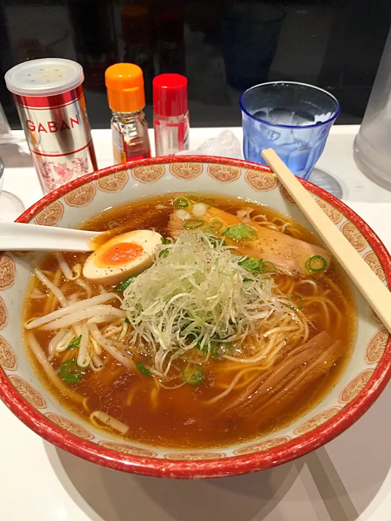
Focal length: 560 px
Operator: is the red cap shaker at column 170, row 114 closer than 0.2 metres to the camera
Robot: No.
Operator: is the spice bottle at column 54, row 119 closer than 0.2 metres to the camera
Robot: No.
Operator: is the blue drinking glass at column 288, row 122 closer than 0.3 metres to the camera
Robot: No.
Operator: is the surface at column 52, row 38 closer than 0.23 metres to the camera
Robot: No.
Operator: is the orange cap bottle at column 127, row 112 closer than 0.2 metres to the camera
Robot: No.
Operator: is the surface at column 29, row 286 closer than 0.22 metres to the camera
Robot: No.
